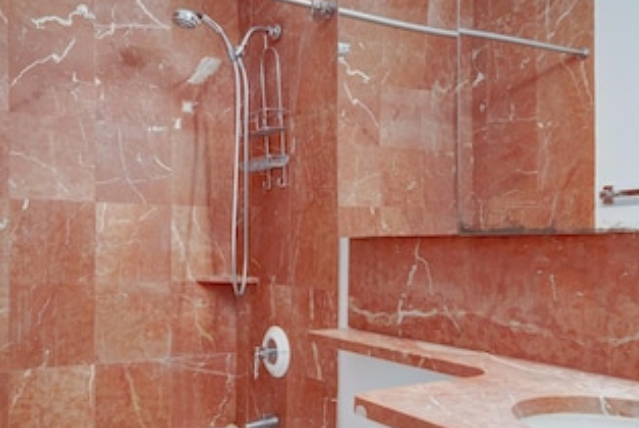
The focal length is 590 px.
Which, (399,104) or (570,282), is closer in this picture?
(570,282)

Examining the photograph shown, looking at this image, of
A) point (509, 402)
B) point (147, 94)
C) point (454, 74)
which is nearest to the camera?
point (509, 402)

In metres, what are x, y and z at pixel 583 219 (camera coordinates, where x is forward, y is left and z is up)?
(1.31, -0.55, -0.02)

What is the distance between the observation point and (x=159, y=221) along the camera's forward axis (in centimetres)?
240

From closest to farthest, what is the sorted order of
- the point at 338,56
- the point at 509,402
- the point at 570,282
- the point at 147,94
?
the point at 509,402 < the point at 570,282 < the point at 338,56 < the point at 147,94

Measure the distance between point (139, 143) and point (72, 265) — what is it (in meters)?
0.56

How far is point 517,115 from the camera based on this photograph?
59.1 inches

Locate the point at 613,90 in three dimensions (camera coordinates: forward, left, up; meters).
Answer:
(1.29, -0.59, 0.24)

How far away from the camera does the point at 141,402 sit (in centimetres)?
230

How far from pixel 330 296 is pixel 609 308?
93 cm

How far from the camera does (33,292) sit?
6.90 feet

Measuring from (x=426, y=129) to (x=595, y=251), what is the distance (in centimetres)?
62

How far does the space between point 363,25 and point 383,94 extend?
249 millimetres

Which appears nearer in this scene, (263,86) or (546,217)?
(546,217)

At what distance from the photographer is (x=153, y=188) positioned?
2398mm

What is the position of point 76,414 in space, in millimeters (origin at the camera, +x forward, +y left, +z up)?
(2159, 942, -775)

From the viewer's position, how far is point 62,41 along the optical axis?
221cm

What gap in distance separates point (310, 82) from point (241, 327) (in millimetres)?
1077

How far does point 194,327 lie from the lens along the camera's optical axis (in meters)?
2.46

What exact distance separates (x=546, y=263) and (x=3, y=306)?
5.91 feet

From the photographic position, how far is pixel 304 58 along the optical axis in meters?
2.20

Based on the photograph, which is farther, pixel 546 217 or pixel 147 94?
pixel 147 94

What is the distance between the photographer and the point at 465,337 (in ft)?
5.10
